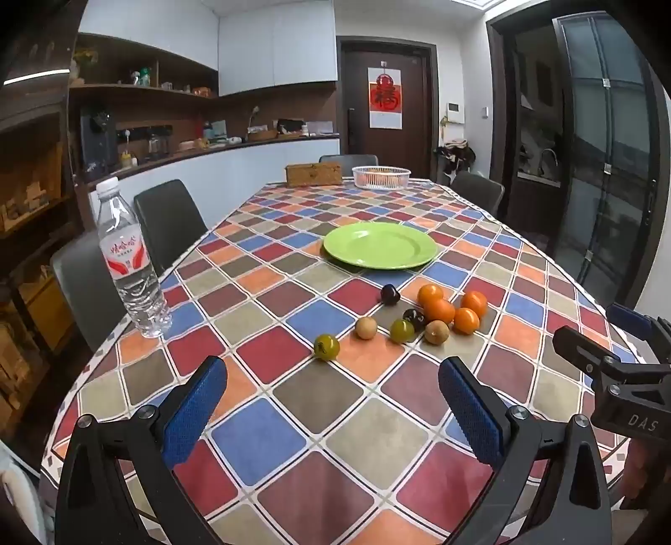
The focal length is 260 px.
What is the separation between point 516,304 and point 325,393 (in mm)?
323

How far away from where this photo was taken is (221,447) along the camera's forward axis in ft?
0.594

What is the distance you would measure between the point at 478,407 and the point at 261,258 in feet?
1.553

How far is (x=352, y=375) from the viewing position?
10.01 inches

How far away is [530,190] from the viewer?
170.9 centimetres

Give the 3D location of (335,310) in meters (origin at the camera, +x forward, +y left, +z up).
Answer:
(0.348, -0.004, -0.035)

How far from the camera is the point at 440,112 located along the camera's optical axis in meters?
1.943

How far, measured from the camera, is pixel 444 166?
7.060ft

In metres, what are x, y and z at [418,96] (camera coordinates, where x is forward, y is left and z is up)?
(2.008, -0.873, 1.925)

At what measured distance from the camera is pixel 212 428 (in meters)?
0.197

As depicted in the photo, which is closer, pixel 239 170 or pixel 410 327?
pixel 410 327

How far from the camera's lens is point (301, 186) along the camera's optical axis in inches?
43.73

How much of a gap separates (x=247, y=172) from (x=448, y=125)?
1980 millimetres

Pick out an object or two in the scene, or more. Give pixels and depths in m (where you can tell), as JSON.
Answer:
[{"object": "wicker box", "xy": [313, 174], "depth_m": 1.086}, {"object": "white basket", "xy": [381, 176], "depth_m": 0.979}, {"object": "empty green plate", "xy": [379, 244], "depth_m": 0.518}, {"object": "checked tablecloth", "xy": [293, 436], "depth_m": 0.196}, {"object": "water bottle", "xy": [127, 260]}]

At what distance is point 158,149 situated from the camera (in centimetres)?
125.9

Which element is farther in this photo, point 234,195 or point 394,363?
point 234,195

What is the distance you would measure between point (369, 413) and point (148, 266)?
0.309m

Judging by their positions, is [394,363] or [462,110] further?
[462,110]
